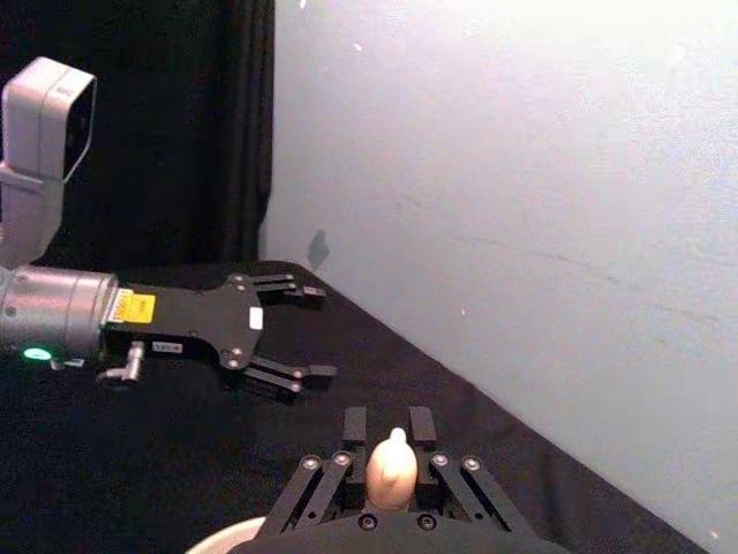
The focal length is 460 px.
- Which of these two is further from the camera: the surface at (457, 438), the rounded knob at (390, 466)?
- The surface at (457, 438).
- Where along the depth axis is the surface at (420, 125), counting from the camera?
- 0.569m.
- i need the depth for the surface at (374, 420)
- 0.446m.
